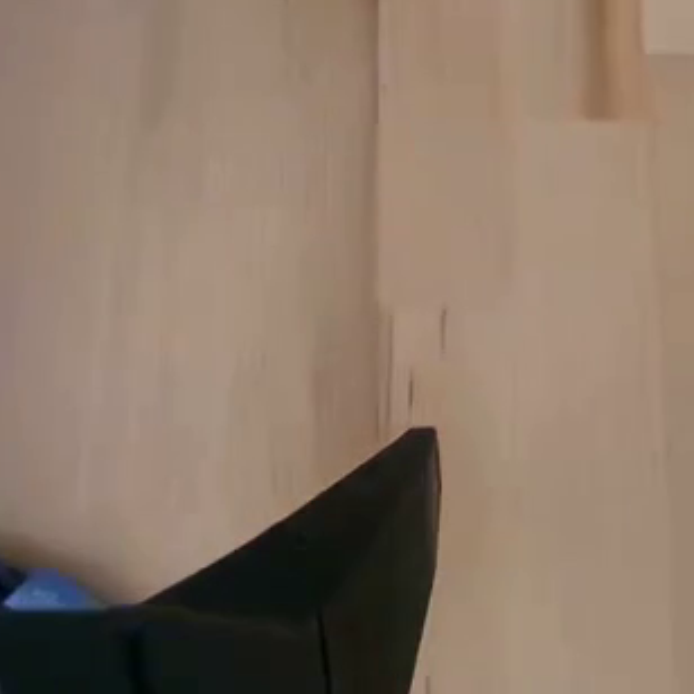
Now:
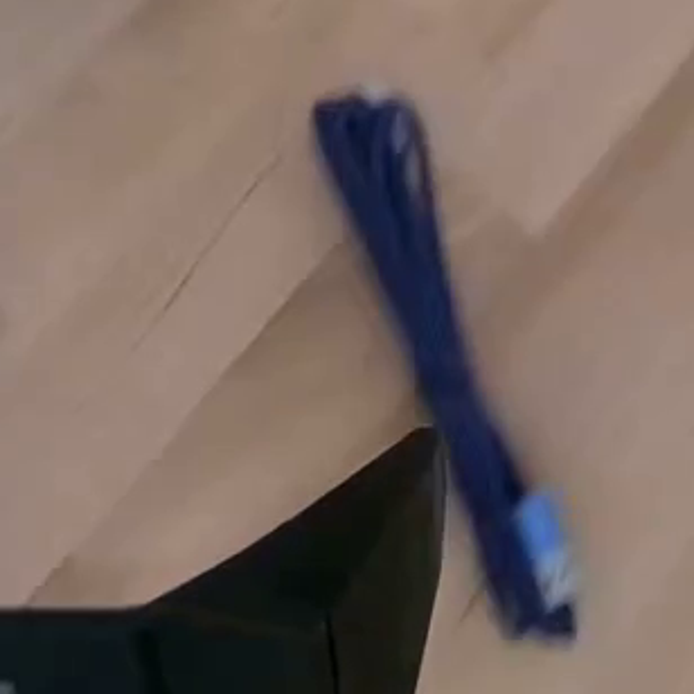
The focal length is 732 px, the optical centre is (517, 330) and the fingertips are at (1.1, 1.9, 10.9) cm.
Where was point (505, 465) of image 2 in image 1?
out of view
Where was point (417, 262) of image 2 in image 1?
out of view
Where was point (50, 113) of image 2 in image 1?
out of view
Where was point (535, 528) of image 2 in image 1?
[32, 605]
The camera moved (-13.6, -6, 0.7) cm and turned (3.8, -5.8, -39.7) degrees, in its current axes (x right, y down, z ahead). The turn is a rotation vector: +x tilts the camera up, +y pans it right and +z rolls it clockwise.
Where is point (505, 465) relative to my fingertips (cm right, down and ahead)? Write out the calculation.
Match in image 1: out of view, so can't triangulate
Depth by eye ≈ 20.6 cm
Right of the camera = (x - centre x) × depth / focal length = (505 - 517) × 20.6 / 732 = -0.3 cm
Down from the camera = (y - centre y) × depth / focal length = (465 - 330) × 20.6 / 732 = 3.8 cm
Offset = (right, down, depth) - fingertips = (-0.3, 3.8, 20.6) - (1.1, 1.9, 10.9) = (-1.4, 1.9, 9.7) cm
If I closed now, would that point be between the fingertips? no
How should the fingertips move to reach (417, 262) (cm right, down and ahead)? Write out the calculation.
Match in image 1: out of view, so can't triangulate
Depth by eye ≈ 20.9 cm
Right of the camera = (x - centre x) × depth / focal length = (417 - 517) × 20.9 / 732 = -2.9 cm
Down from the camera = (y - centre y) × depth / focal length = (262 - 330) × 20.9 / 732 = -1.9 cm
Offset = (right, down, depth) - fingertips = (-2.9, -1.9, 20.9) - (1.1, 1.9, 10.9) = (-4.0, -3.8, 10.0) cm
If I closed now, would that point be between the fingertips? no
